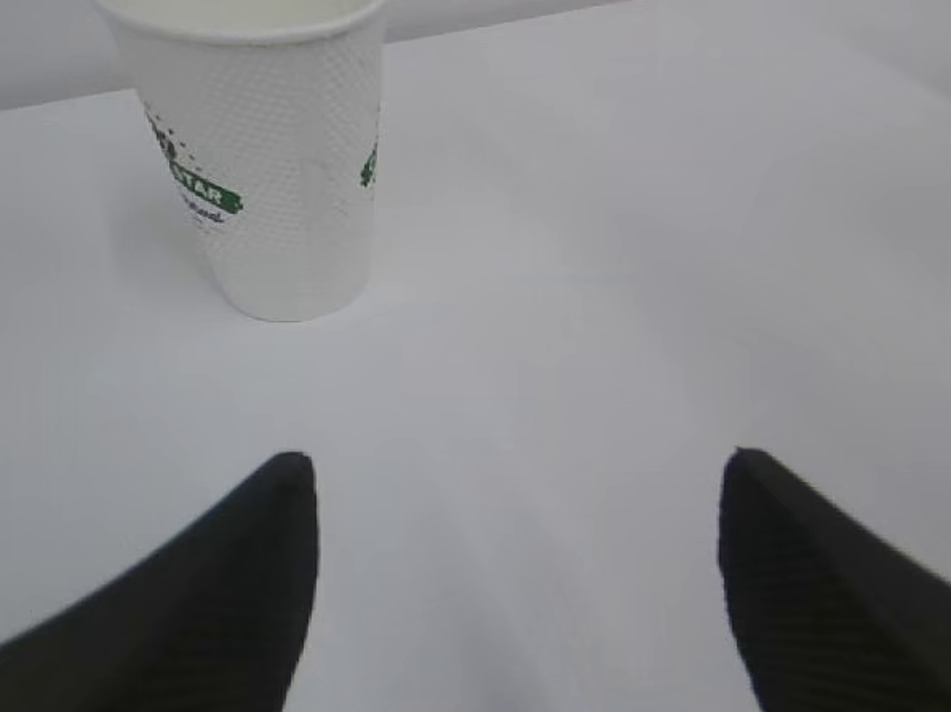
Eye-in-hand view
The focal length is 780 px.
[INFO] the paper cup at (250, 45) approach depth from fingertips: 11.4 centimeters.
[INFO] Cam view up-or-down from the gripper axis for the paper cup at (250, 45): Up.
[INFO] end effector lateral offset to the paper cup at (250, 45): Left: 6.9 centimeters.
